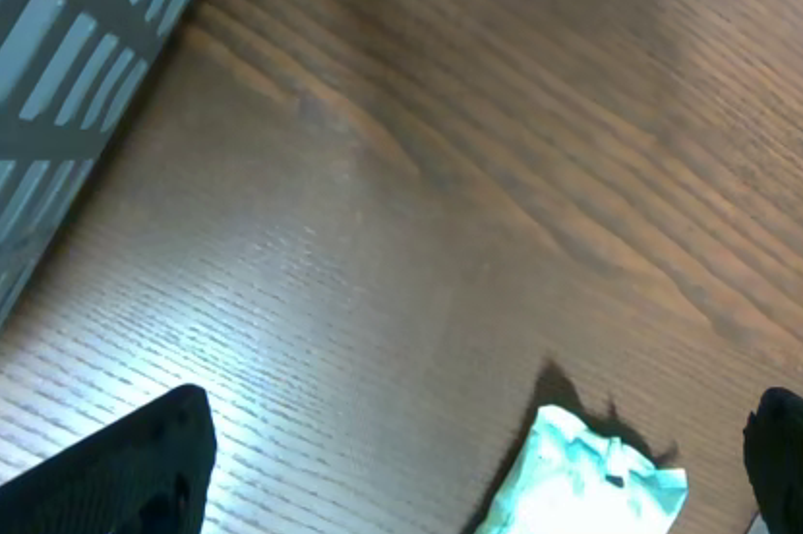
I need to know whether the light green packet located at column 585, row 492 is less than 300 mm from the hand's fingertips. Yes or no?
yes
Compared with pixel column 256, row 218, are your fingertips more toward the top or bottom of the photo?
bottom
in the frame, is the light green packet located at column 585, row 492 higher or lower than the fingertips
lower
